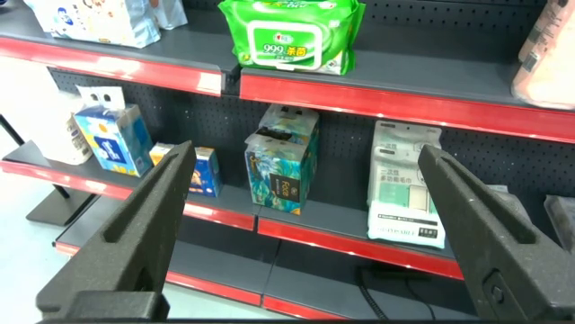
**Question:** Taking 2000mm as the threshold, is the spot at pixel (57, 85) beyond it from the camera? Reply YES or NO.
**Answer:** NO

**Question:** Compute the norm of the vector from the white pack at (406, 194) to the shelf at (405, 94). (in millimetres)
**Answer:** approx 332mm

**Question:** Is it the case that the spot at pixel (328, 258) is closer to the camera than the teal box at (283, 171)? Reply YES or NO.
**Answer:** NO

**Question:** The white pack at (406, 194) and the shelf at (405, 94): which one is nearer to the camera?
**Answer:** The shelf, I think.

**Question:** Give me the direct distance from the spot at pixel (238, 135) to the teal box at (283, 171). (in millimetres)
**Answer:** Roughly 312mm.

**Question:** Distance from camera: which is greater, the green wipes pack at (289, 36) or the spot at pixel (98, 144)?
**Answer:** The spot at pixel (98, 144), by depth.

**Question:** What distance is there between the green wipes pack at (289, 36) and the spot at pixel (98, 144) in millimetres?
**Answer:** Approximately 626mm.

